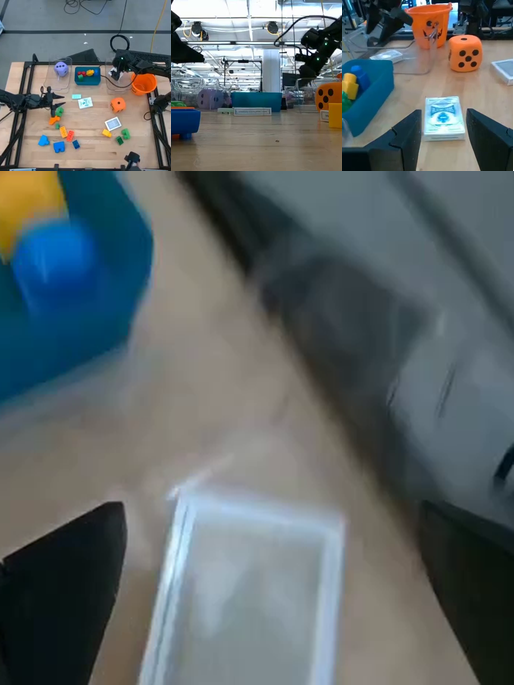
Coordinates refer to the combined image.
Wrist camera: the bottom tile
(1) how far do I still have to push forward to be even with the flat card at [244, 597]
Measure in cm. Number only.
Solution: 4.6
